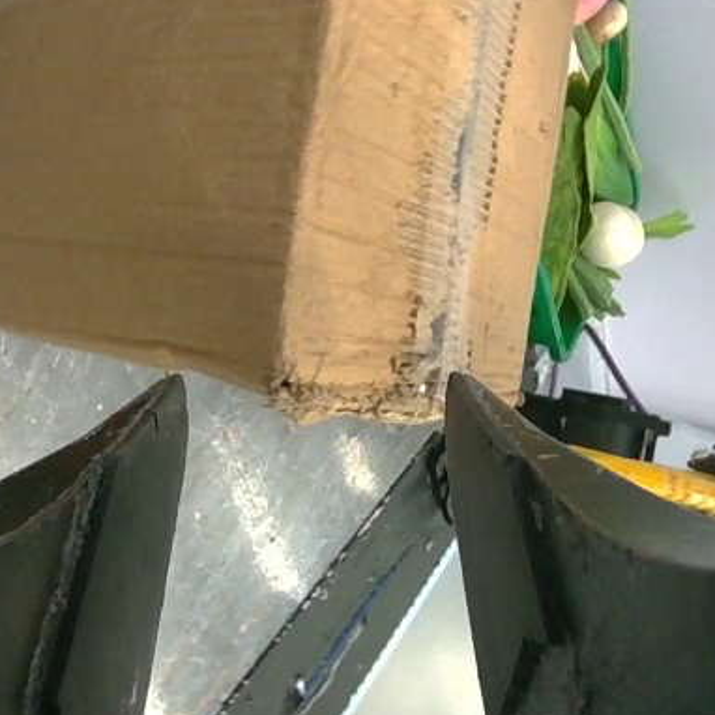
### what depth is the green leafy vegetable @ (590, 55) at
62.0 cm.

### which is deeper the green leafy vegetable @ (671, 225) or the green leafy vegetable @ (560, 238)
The green leafy vegetable @ (671, 225).

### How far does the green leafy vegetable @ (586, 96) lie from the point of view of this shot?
53.1 cm.

